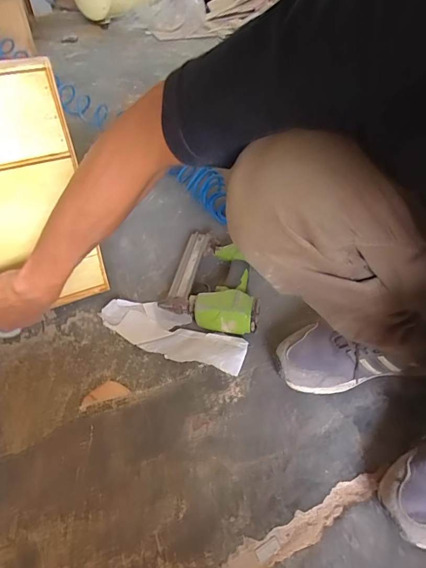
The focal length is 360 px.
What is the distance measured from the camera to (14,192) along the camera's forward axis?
460 mm

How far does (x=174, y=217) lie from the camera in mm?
846

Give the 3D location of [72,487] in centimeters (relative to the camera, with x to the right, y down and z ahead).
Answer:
(-17.4, 25.2, 45.2)

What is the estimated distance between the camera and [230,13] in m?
2.297

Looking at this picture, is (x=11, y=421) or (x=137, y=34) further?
(x=137, y=34)

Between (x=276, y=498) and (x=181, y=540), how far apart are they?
0.124 meters

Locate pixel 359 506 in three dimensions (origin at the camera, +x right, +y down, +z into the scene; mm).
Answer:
(182, 275, 452)

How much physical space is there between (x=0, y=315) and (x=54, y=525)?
0.850 ft

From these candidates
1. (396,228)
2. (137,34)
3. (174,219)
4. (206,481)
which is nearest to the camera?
(396,228)

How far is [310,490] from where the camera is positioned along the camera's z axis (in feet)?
1.517

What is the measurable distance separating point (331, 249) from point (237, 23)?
2624 millimetres

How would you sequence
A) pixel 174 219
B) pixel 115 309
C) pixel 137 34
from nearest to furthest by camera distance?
pixel 115 309 → pixel 174 219 → pixel 137 34

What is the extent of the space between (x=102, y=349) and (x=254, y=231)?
40.2cm

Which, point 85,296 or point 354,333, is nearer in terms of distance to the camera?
point 354,333

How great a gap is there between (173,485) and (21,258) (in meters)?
0.376

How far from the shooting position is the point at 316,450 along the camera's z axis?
1.624 feet

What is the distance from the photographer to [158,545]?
0.417 m

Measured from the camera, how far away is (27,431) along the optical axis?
49.8cm

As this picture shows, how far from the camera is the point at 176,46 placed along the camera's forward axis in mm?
1918

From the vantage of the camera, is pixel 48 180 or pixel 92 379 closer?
pixel 48 180

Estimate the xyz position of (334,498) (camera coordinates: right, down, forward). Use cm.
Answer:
(15.3, 26.9, 45.8)

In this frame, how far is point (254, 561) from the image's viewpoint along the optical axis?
410mm

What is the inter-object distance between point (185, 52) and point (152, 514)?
2.151 meters
